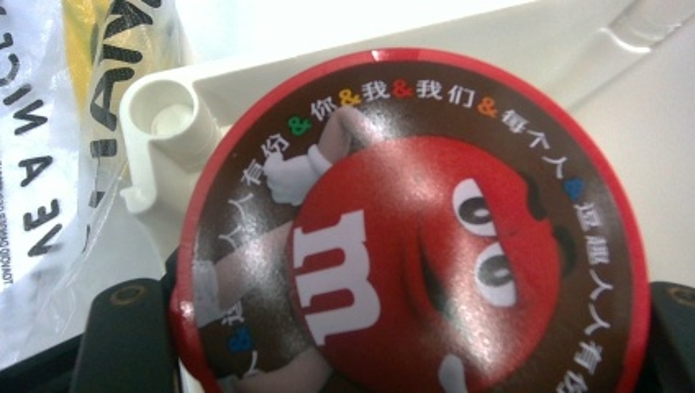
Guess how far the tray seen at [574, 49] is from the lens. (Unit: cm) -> 14.4 cm
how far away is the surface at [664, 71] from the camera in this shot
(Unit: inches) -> 5.3 in
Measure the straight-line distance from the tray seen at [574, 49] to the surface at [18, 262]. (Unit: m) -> 0.247 m
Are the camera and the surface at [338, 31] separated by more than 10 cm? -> yes
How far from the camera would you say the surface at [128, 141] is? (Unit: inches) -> 3.4 in
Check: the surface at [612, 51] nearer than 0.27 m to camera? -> yes
